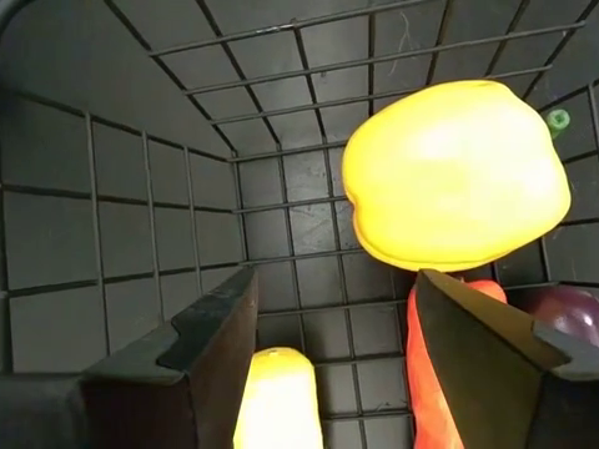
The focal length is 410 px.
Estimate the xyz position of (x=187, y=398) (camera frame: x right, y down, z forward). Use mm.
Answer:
(-16, 25, 59)

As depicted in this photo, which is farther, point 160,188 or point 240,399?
point 160,188

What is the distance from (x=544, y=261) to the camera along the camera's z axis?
0.200 meters

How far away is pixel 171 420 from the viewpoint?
5.4 cm

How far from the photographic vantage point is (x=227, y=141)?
0.216 m

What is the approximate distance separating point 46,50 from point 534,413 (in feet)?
0.996

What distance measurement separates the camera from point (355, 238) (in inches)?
8.46

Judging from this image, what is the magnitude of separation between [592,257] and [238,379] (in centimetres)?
19.4

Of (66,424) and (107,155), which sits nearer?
(66,424)

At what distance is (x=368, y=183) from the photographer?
14.6 cm

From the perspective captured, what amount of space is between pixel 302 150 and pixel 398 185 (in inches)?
3.53

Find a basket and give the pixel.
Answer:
(99,213)

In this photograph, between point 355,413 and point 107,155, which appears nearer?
point 107,155

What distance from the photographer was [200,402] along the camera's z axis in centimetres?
6.4

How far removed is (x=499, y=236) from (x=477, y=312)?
0.238 feet

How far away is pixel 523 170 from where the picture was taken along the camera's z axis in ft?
0.444

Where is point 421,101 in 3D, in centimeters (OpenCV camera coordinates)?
(4.3, -4.4, 14.4)

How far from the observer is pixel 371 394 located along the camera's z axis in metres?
0.209
